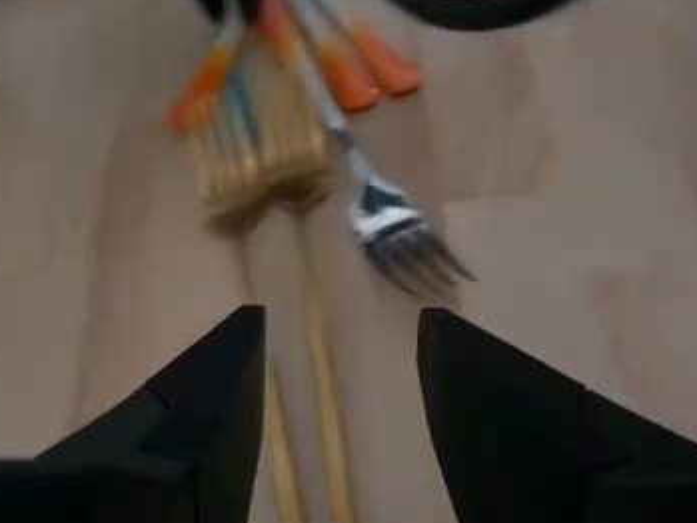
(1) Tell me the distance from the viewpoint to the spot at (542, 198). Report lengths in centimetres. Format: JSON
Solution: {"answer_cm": 25.2}
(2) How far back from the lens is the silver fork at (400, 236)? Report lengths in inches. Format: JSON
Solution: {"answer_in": 9.7}
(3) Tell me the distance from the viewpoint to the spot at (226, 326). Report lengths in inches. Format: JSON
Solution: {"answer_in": 3.8}
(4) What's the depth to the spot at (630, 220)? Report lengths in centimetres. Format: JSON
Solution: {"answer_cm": 24.5}
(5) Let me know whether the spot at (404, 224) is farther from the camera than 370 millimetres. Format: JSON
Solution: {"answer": false}
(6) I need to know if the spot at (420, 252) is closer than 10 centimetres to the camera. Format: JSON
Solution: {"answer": false}
